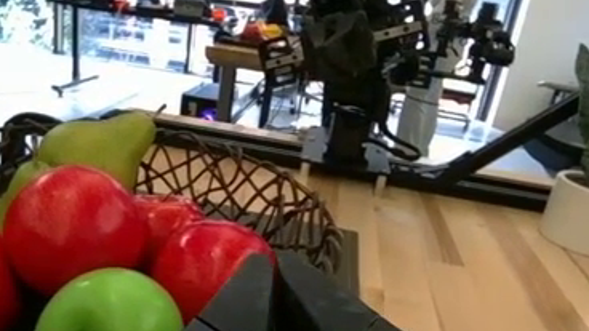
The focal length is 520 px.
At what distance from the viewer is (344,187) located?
0.717 m

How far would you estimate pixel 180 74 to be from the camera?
4.170m

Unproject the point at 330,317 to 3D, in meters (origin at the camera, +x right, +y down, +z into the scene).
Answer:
(0.005, 0.022, 0.075)

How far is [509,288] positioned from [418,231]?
121mm

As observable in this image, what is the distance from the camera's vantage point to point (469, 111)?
13.562 ft

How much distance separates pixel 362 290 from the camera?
47.0 centimetres

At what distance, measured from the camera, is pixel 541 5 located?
153.65 inches

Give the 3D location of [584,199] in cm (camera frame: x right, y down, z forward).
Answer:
(32.3, 3.9, 62.9)

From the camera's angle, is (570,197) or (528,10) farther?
(528,10)

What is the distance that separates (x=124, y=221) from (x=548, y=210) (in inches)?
21.69

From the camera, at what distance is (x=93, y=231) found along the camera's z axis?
0.945 ft

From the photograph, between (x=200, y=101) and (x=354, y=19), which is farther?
(x=200, y=101)

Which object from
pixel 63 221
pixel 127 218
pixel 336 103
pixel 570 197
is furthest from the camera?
pixel 336 103

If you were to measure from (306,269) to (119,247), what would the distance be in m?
0.231

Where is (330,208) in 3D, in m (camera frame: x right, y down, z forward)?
(0.041, 0.052, 0.635)

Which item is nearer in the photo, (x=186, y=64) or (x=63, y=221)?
(x=63, y=221)

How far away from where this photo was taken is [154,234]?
1.151ft

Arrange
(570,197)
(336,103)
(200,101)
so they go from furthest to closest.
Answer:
(200,101), (336,103), (570,197)

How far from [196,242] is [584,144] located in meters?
0.533

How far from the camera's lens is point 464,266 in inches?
21.75

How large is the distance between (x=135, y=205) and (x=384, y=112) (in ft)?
1.564

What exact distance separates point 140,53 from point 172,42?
0.288 m

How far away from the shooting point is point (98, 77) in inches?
153.24
